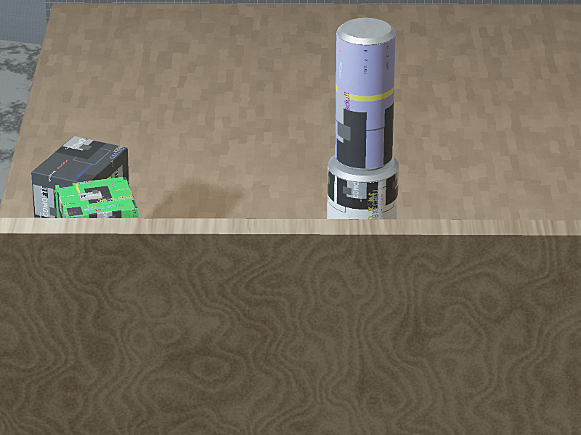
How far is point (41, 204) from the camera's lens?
2234 mm

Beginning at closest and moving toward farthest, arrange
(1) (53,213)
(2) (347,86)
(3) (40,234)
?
1. (3) (40,234)
2. (2) (347,86)
3. (1) (53,213)

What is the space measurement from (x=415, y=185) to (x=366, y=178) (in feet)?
2.11

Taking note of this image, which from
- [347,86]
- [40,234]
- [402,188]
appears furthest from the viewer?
[402,188]

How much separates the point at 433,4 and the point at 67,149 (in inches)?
36.44

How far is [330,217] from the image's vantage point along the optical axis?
196.6cm

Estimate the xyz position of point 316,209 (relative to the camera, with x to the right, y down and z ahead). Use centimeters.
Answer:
(3.1, -0.9, 251.1)

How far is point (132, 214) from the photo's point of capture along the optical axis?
2.10 meters

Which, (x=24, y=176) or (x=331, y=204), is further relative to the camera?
(x=24, y=176)

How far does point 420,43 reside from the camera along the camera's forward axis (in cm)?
292.1

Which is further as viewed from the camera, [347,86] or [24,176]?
[24,176]

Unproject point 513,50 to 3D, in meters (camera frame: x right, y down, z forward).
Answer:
(0.307, -0.231, 2.902)

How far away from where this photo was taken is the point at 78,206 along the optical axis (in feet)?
6.87

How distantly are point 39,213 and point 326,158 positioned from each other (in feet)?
1.64

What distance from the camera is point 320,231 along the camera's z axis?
135.3 cm

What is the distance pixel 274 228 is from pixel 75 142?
37.41 inches

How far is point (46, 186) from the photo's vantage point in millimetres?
2219

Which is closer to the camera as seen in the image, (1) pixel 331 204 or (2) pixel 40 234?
(2) pixel 40 234

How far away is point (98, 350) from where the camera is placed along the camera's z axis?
1395 mm

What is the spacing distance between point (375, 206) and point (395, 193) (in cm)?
2.5

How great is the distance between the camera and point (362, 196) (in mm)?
1932

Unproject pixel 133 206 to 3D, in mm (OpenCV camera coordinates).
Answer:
(-157, -10, 2095)

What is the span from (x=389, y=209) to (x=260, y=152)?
704mm
